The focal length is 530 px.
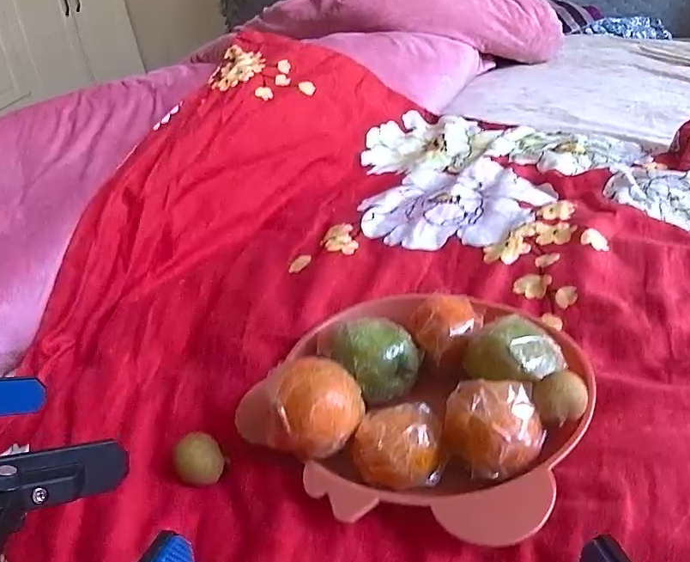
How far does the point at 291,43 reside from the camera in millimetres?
554

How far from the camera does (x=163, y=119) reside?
476mm

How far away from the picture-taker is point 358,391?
21.6cm

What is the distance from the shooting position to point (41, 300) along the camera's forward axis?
1.277 feet

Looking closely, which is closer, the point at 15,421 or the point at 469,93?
the point at 15,421

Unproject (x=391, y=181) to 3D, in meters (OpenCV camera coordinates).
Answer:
(0.042, -0.093, 0.483)

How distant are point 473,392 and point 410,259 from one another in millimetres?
161

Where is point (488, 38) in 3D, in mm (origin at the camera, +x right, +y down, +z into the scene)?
(260, -481, 918)

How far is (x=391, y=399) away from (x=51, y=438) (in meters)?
0.199

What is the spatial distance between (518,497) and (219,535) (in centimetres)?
13.0

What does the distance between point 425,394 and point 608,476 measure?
9.9 cm

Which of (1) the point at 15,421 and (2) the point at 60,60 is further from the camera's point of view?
(2) the point at 60,60

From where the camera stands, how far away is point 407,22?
2.778ft

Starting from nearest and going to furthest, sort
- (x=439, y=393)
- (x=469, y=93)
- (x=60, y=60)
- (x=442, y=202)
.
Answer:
(x=439, y=393), (x=442, y=202), (x=469, y=93), (x=60, y=60)

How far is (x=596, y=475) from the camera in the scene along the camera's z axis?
0.600 ft

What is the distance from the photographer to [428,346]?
0.258m

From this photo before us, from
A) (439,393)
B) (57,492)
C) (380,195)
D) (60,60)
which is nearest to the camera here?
(57,492)

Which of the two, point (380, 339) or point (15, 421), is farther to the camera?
point (15, 421)

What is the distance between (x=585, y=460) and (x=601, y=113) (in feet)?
2.001

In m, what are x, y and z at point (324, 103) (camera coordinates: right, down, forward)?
(-0.022, -0.183, 0.521)

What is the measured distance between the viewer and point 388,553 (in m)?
0.184

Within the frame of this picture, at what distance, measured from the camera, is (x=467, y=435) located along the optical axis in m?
0.196

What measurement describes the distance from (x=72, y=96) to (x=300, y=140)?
26.5cm
